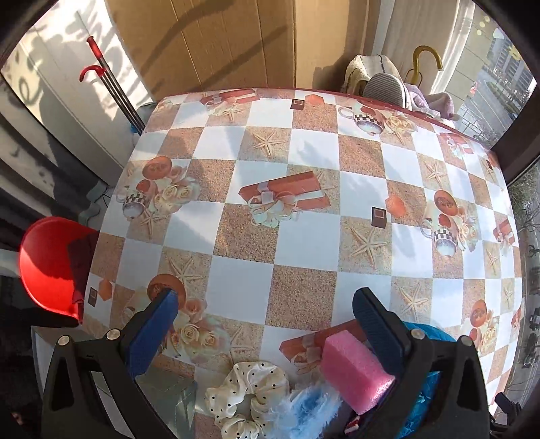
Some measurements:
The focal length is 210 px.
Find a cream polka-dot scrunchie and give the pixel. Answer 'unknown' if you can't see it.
column 246, row 392
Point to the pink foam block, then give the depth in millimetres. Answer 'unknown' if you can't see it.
column 354, row 371, 116 millimeters
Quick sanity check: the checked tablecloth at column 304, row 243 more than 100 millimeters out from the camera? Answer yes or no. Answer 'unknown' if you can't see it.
Yes
